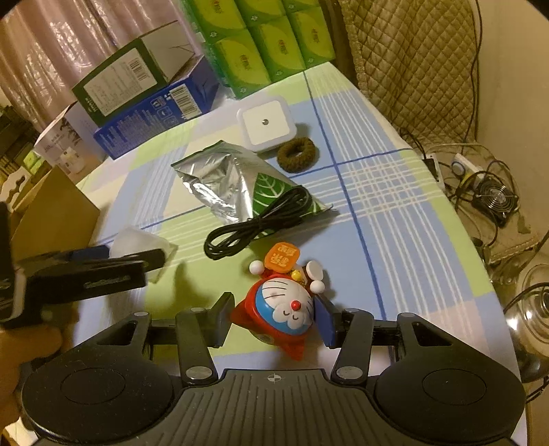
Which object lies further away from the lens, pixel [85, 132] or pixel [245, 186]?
Of pixel [85, 132] and pixel [245, 186], the one with the larger depth is pixel [85, 132].
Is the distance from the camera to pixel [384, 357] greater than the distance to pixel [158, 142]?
no
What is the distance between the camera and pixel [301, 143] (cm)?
In camera coordinates, pixel [301, 143] has a depth of 28.6 cm.
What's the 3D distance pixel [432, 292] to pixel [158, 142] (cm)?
Pixel [158, 142] lies at a distance from pixel [432, 292] of about 52.5 cm.
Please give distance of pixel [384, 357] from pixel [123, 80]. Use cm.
Between pixel [384, 357] and pixel [123, 80], the distance is 58.0 cm.
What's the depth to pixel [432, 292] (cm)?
Pixel [432, 292] is at a depth of 16.0 cm.
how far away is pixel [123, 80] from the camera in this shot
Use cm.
Pixel [123, 80] sits 37.1 cm from the camera.
